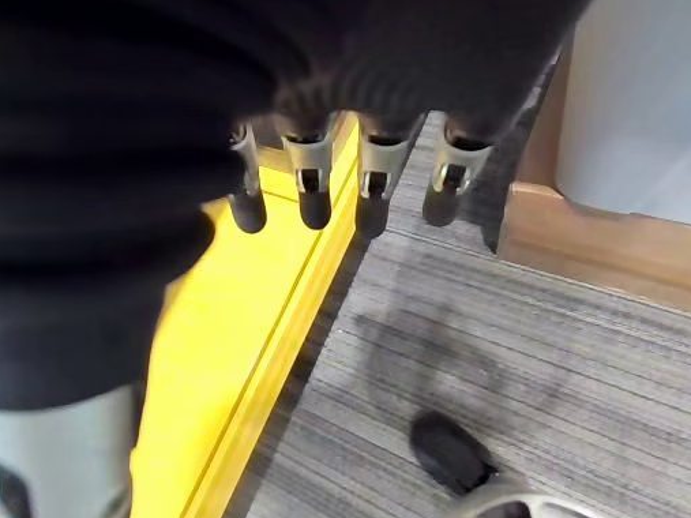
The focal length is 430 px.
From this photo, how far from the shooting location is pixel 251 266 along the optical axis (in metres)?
0.474

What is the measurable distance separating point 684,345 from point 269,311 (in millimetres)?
482

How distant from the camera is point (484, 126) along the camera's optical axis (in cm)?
11.0

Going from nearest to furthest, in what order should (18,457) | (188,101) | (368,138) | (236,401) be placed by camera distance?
(188,101), (18,457), (368,138), (236,401)

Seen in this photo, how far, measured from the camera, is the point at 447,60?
8.2 centimetres

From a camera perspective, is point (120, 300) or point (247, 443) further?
point (247, 443)

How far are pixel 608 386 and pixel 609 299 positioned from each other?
10.8cm

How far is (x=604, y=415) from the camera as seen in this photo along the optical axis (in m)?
0.509

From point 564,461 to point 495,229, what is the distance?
0.307m

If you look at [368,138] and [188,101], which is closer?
[188,101]

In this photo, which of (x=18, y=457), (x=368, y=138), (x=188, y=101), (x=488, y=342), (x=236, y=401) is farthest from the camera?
(x=488, y=342)

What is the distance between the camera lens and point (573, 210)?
0.470 m

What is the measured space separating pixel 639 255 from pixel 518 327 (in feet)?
0.514

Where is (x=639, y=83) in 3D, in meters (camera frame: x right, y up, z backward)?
(0.195, 0.116, -0.299)

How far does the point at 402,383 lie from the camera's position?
58.1 cm

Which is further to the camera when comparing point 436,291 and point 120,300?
point 436,291

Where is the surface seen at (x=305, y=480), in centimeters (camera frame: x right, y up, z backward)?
(-5.4, -30.4, -57.1)

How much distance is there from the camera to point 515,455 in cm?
51.6

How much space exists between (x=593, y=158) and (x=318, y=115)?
0.366 metres

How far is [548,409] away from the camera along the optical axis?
52.5 centimetres

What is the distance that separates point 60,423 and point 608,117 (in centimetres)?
39.0

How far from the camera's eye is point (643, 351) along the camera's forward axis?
0.521 meters

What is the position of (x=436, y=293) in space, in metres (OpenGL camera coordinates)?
(0.129, -0.050, -0.612)
